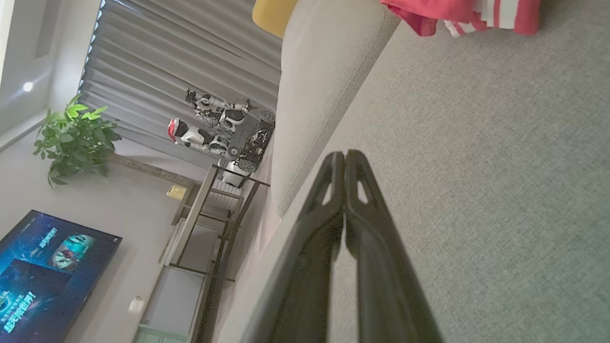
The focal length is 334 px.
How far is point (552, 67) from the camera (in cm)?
17.9
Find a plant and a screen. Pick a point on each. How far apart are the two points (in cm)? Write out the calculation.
Plant: pixel (74, 139), depth ≈ 307.4 cm
Screen: pixel (9, 284), depth ≈ 212.1 cm
Offset across the image ≈ 100.8 cm
Depth offset = 307.4 - 212.1 = 95.3 cm
Straight-line distance = sqrt(offset across the image^2 + depth offset^2) = sqrt(100.8^2 + 95.3^2) = 138.7 cm
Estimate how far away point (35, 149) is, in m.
2.978
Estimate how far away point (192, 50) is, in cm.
372.6
